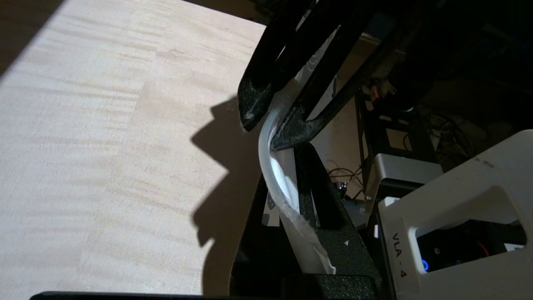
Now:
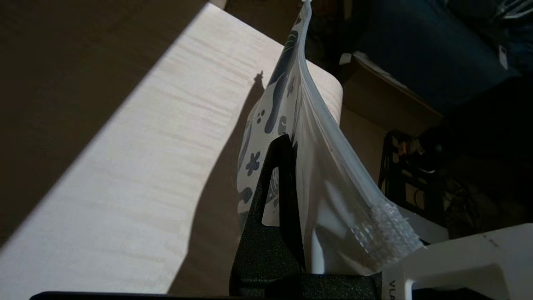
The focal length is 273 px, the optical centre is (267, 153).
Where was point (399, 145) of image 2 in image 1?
[370, 91]
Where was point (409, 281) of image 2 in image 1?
[412, 230]
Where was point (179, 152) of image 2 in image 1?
[68, 159]
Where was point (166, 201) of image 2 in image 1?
[55, 227]
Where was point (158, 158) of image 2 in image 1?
[36, 173]
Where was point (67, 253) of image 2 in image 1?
out of view
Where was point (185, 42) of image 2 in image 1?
[61, 23]
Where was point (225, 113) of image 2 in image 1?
[130, 97]
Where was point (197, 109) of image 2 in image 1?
[88, 100]
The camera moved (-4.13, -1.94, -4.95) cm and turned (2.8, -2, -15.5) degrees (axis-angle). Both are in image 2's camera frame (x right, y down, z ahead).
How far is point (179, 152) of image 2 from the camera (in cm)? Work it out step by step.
Same point in image 1: (68, 159)
Lens distortion: small
Without the rotation = (68, 159) rotated by (-2.8, 2, 15.5) degrees = (86, 121)
Disparity in x = 86 - 179 = -93 px
Pixels from centre = 86 - 267 = -181 px
Depth = (focal length × move right - pixels from centre × move ahead) / disparity = (273 × (-4.13) - (-181) × (-4.95)) / (-93) = (-1127.49 - 895.95) / (-93) = -2023.44 / (-93) = 21.8 cm
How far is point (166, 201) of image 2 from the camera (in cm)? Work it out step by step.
Same point in image 1: (55, 227)
Lens distortion: small
Without the rotation = (55, 227) rotated by (-2.8, 2, 15.5) degrees = (55, 182)
Disparity in x = 55 - 166 = -111 px
Pixels from centre = 55 - 267 = -212 px
Depth = (focal length × move right - pixels from centre × move ahead) / disparity = (273 × (-4.13) - (-212) × (-4.95)) / (-111) = (-1127.49 - 1049.4) / (-111) = -2176.89 / (-111) = 19.6 cm
